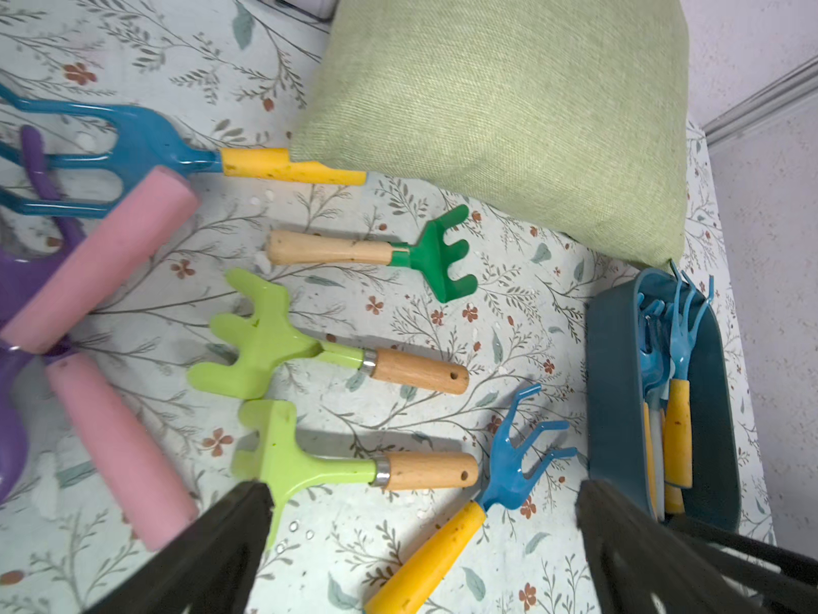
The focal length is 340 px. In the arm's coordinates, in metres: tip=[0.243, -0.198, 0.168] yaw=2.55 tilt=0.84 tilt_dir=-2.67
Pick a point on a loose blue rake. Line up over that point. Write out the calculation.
Loose blue rake: at (476, 510)
Going straight down, the gripper lands at: (317, 437)
Gap right in the image ≈ 0.114 m
Gap up in the image ≈ -0.053 m
Image right, in the arm's axes = (cos(yaw), sin(yaw)) = (cos(2.55), sin(2.55)) = (-0.830, 0.558)
Image up, in the arm's axes = (-sin(yaw), cos(yaw)) = (-0.558, -0.830)
Move = gap right * image right + gap up * image up = 0.114 * (-0.830, 0.558) + (-0.053) * (-0.558, -0.830) = (-0.065, 0.108) m
Goal = tip + move = (0.243, -0.198) + (-0.065, 0.108) = (0.178, -0.090) m
Distance to move = sqrt((-0.065)^2 + 0.108^2) = 0.126 m
Lined up to begin with (within 0.02 m)? 0.126 >= 0.02, so no
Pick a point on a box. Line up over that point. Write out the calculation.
Box: at (614, 382)
Going straight down, the gripper lands at: (317, 437)
Gap right in the image ≈ 0.270 m
Gap up in the image ≈ 0.036 m
Image right, in the arm's axes = (cos(yaw), sin(yaw)) = (cos(2.55), sin(2.55)) = (-0.830, 0.558)
Image up, in the arm's axes = (-sin(yaw), cos(yaw)) = (-0.558, -0.830)
Move = gap right * image right + gap up * image up = 0.270 * (-0.830, 0.558) + 0.036 * (-0.558, -0.830) = (-0.244, 0.121) m
Goal = tip + move = (0.243, -0.198) + (-0.244, 0.121) = (-0.001, -0.077) m
Distance to move = sqrt((-0.244)^2 + 0.121^2) = 0.272 m
Lined up to begin with (within 0.02 m)? 0.272 >= 0.02, so no
